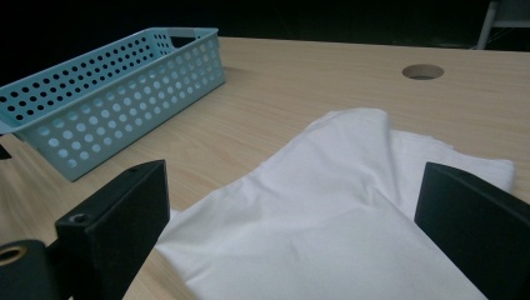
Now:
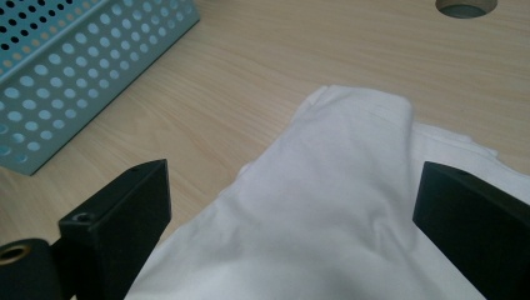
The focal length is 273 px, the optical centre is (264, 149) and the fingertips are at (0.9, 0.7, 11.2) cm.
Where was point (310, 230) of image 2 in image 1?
[318, 194]
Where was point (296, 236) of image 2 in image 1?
[306, 200]
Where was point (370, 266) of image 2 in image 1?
[366, 214]
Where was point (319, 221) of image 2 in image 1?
[324, 188]
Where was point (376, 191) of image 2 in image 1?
[367, 167]
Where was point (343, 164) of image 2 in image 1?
[340, 150]
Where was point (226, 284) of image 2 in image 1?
[248, 237]
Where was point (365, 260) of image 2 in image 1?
[362, 211]
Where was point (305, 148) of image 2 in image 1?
[312, 143]
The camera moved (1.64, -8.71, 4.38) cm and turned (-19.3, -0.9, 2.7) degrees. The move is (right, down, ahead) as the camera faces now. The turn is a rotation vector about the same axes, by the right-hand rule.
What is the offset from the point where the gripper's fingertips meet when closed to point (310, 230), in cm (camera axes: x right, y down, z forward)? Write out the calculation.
In image 1: (318, 194)
Lens distortion: small
Corrected for the turn = (318, 194) rotated by (19.3, 0.9, -2.7) degrees = (323, 98)
Parallax in y = 98 - 230 = -132 px
Pixels from centre = 98 - 149 = -51 px
Depth = (focal length × move down - pixels from centre × move ahead) / parallax = (273 × (-8.71) - (-51) × 4.38) / (-132) = (-2377.83 - (-223.38)) / (-132) = -2154.45 / (-132) = 16.3 cm
Right of the camera = (x - centre x) × depth / focal length = (310 - 264) × 16.3 / 273 = 2.7 cm
Down from the camera = (y - centre y) × depth / focal length = (230 - 149) × 16.3 / 273 = 4.8 cm
Offset = (right, down, depth) - fingertips = (2.7, 4.8, 16.3) - (0.9, 0.7, 11.2) = (1.8, 4.1, 5.1) cm
Between the fingers? no
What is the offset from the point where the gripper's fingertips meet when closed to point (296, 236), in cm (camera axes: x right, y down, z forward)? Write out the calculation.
In image 1: (306, 200)
Lens distortion: small
Corrected for the turn = (306, 200) rotated by (19.3, 0.9, -2.7) degrees = (310, 105)
Parallax in y = 105 - 236 = -131 px
Pixels from centre = 105 - 149 = -44 px
Depth = (focal length × move down - pixels from centre × move ahead) / parallax = (273 × (-8.71) - (-44) × 4.38) / (-131) = (-2377.83 - (-192.72)) / (-131) = -2185.11 / (-131) = 16.7 cm
Right of the camera = (x - centre x) × depth / focal length = (296 - 264) × 16.7 / 273 = 2.0 cm
Down from the camera = (y - centre y) × depth / focal length = (236 - 149) × 16.7 / 273 = 5.3 cm
Offset = (right, down, depth) - fingertips = (2.0, 5.3, 16.7) - (0.9, 0.7, 11.2) = (1.1, 4.6, 5.5) cm
Between the fingers? no
